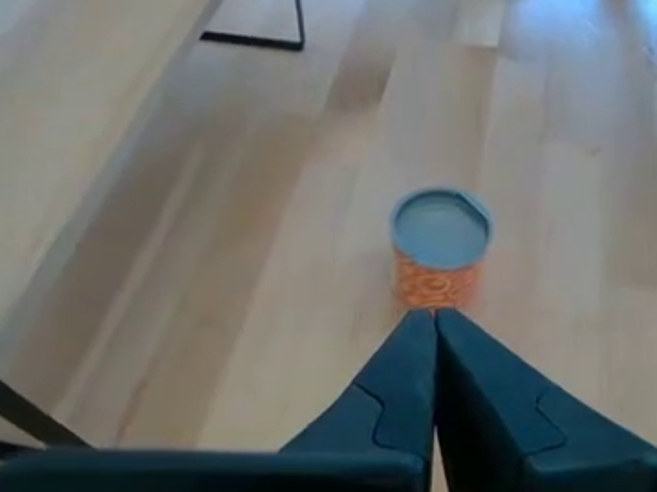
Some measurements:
Could you work out how far sideways the hand has to go to line up with the orange-banded can at (443, 222)? Roughly is fine. 0.03 m to the right
How far does the arm still need to advance before the fingertips are even with the orange-banded can at (443, 222)? Roughly is fine. roughly 0.27 m
